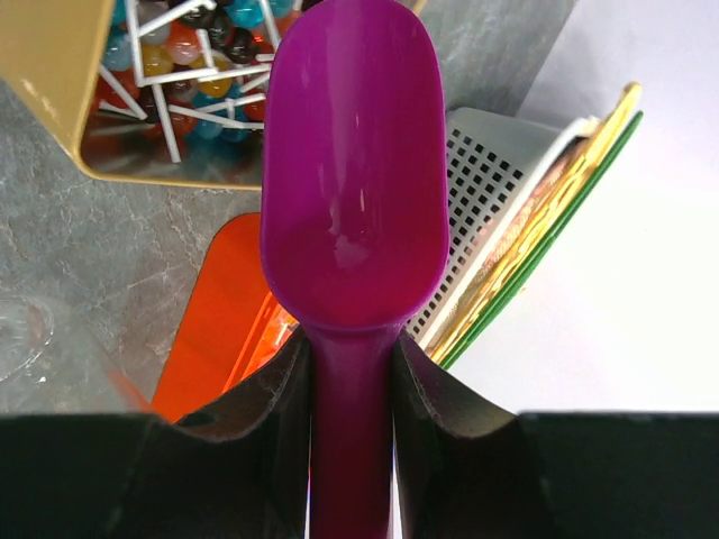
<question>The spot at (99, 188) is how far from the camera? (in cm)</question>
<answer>About 18.4 cm</answer>
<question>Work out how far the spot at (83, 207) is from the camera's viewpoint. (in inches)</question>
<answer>About 7.2 in</answer>
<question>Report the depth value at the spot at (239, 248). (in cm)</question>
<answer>About 25.3 cm</answer>
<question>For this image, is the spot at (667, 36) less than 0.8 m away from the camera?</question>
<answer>Yes</answer>
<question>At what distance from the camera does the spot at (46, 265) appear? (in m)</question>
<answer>About 0.188 m</answer>
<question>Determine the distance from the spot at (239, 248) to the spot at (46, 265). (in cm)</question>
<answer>About 9.4 cm</answer>
